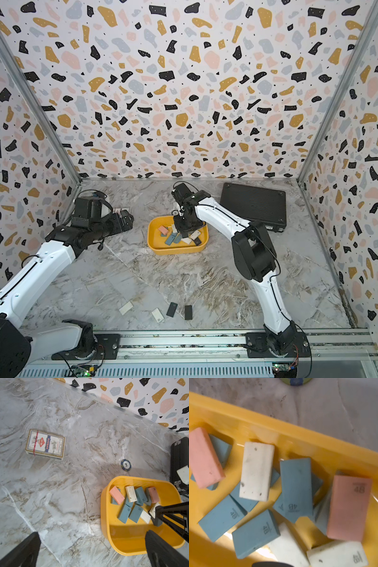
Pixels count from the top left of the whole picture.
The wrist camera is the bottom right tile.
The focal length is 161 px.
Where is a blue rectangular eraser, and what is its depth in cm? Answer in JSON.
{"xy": [255, 533], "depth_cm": 14.4}
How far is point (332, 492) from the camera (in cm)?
11.7
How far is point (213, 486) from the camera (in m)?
0.150
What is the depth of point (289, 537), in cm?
14.5
